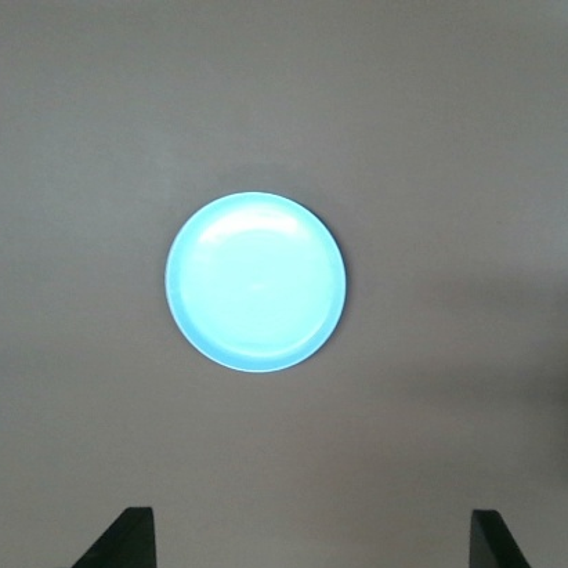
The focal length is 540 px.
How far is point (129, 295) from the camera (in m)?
0.577
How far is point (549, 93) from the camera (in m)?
0.530
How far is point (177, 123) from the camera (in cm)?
54.5
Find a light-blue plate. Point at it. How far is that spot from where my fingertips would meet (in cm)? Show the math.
Where the fingertips would meet: at (312, 540), depth ≈ 16.4 cm
Light-blue plate: at (256, 284), depth ≈ 56.7 cm
Ahead = object depth − fingertip depth = 56.7 − 16.4 = 40.3 cm
Right of the fingertips ≈ -8.4 cm
Down from the fingertips ≈ -11.9 cm
Distance = √(ahead² + right² + down²) = √(40.3² + (-8.4)² + (-11.9)²) = 42.9 cm
